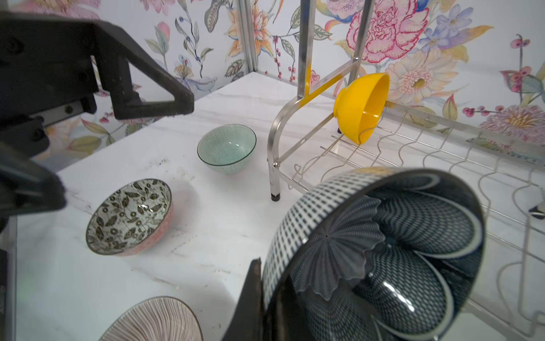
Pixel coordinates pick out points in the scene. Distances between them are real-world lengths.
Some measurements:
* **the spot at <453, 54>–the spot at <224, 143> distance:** 0.486 m
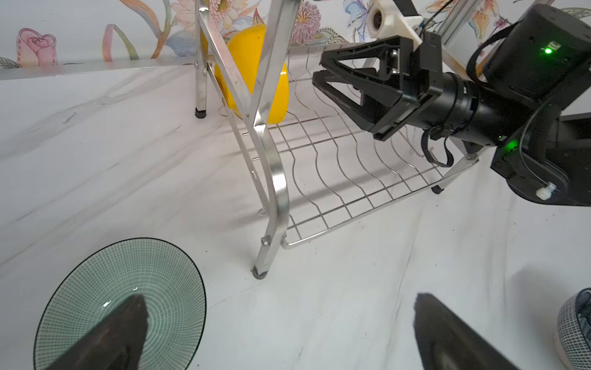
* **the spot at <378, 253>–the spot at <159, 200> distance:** 0.276 m
